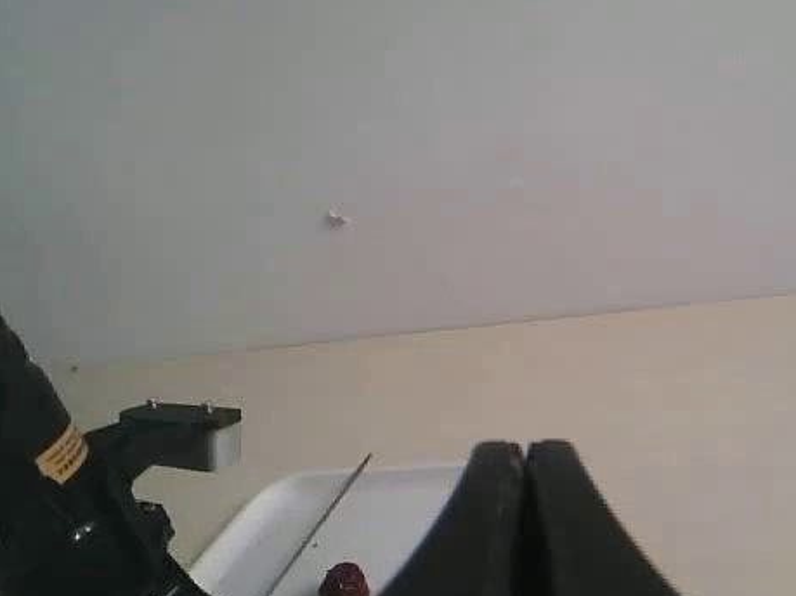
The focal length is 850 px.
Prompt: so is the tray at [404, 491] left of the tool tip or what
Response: yes

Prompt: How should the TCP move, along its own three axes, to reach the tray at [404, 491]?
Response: left by 68 mm / down by 246 mm / forward by 351 mm

